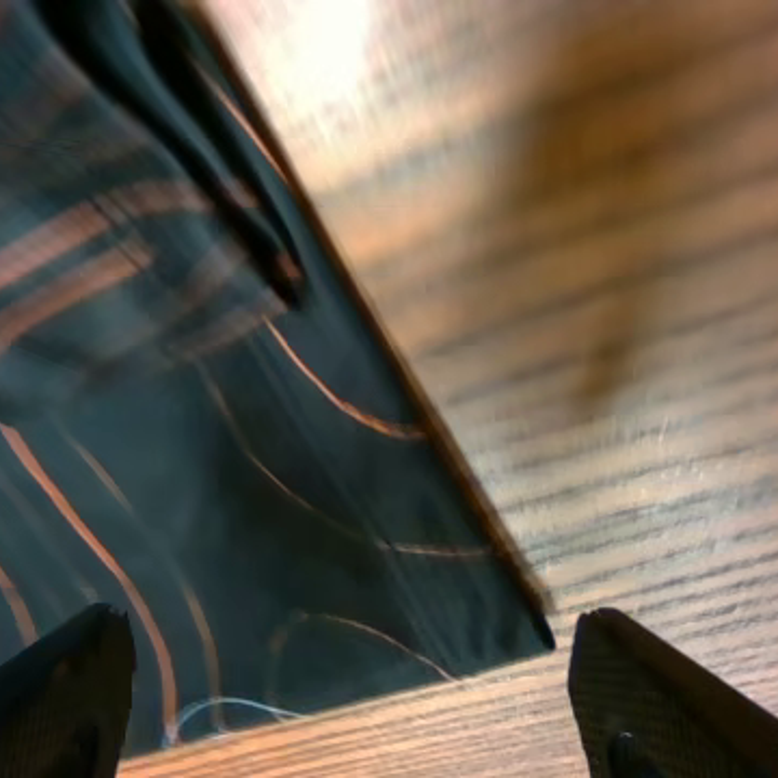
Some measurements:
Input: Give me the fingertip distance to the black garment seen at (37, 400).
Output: roughly 0.073 m
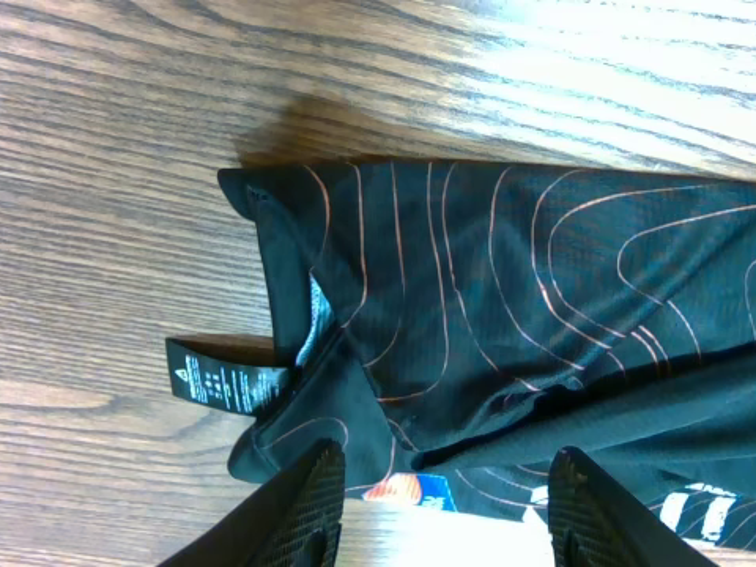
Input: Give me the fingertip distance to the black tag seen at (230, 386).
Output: roughly 0.133 m
